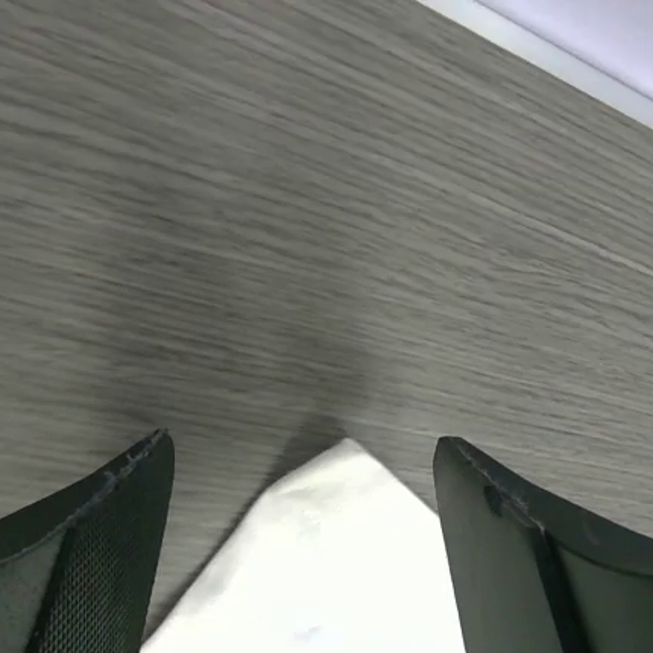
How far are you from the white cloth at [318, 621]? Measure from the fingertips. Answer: About 67 mm straight-line.
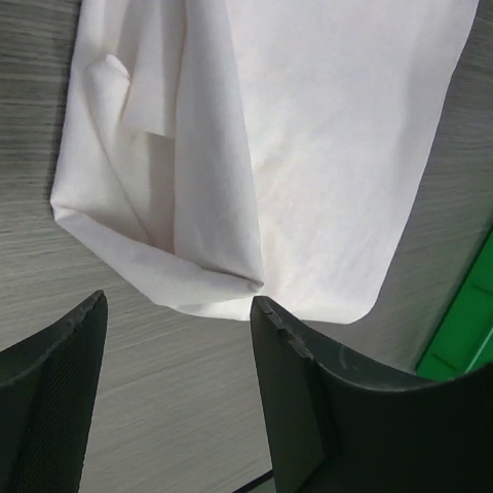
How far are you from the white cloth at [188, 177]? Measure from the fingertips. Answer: About 64 mm straight-line.
